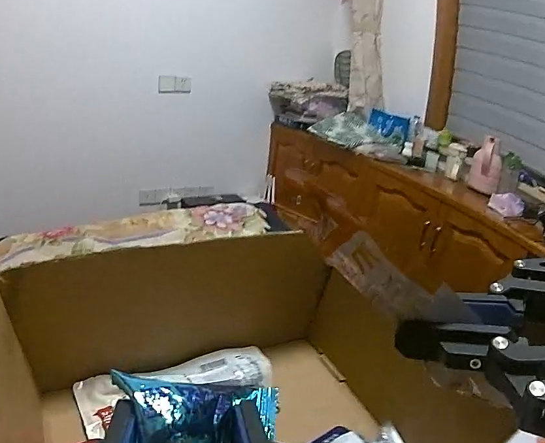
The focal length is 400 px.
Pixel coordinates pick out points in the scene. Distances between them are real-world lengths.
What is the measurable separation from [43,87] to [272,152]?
4.045ft

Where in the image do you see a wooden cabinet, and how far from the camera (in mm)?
(408, 202), 1494 mm

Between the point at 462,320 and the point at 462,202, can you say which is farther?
the point at 462,202

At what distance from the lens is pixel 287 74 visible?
2.125m

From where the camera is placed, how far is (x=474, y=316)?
0.159 metres

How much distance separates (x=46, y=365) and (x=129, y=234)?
0.924m

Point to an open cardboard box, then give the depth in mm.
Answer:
(153,281), 272 mm

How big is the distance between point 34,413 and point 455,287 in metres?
1.391

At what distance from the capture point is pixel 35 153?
155.2cm

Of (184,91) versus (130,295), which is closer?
(130,295)

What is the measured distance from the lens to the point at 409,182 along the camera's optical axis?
1.488 metres

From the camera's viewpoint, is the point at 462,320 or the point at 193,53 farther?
the point at 193,53

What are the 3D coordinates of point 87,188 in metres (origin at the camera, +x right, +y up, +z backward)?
(-0.862, 0.184, -1.764)

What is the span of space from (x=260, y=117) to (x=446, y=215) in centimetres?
116.7

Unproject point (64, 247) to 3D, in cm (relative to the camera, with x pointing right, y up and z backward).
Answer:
(-57.6, -5.7, -101.4)

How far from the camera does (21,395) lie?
7.72 inches

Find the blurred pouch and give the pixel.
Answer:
(376, 268)

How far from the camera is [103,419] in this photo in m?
0.248

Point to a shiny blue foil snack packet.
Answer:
[193, 421]

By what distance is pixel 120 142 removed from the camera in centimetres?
177.8

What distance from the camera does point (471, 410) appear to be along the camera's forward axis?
23.6 centimetres
